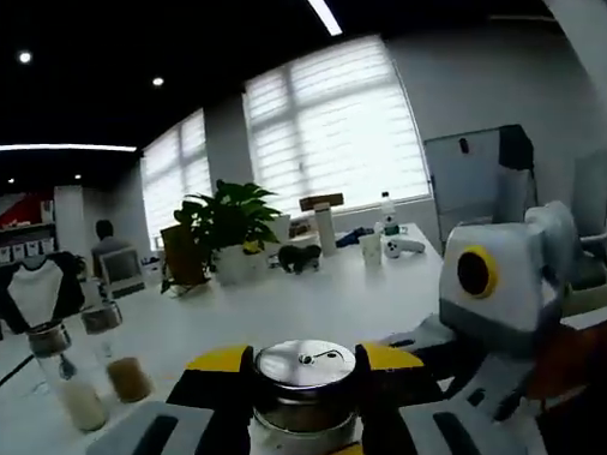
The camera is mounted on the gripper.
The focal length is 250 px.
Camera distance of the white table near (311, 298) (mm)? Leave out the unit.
541

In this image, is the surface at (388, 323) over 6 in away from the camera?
Yes.

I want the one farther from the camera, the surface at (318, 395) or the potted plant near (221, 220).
potted plant near (221, 220)

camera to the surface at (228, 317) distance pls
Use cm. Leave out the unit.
49.7

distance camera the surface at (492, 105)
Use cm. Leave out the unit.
153.3

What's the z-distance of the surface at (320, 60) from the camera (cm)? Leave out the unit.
224.6

